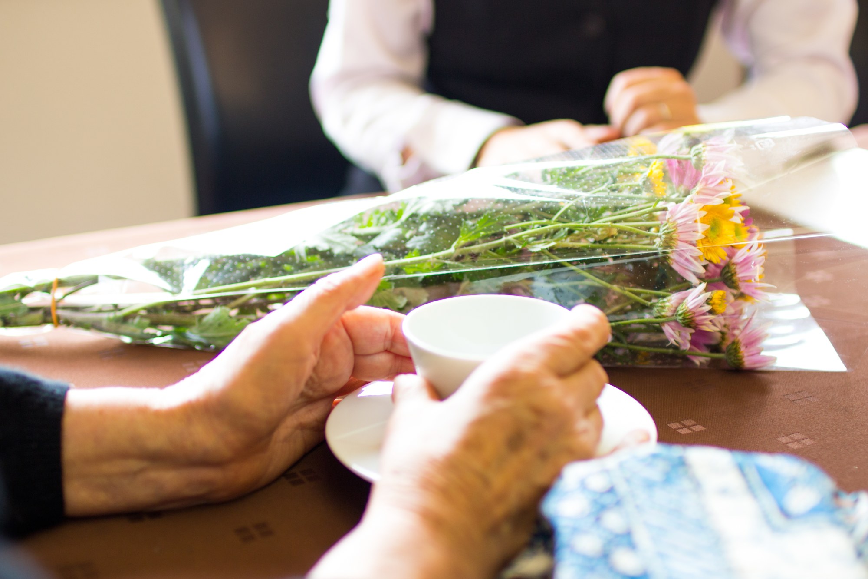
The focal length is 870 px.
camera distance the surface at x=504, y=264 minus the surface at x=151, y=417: 10 centimeters.
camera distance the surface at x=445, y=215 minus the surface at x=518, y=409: 17 centimeters.
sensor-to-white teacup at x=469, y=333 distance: 43 centimeters.
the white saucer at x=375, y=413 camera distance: 41 centimeters.
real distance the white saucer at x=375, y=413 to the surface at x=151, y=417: 10 centimeters.
